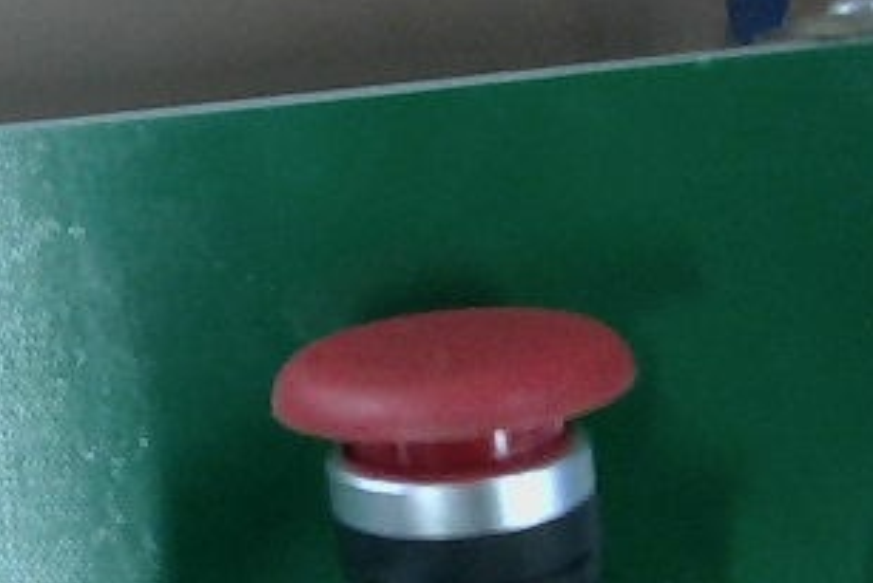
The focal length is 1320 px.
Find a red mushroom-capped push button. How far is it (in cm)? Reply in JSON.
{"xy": [464, 391], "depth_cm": 14.5}
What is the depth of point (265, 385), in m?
0.167
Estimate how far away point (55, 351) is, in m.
0.168
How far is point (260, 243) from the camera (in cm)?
16.5
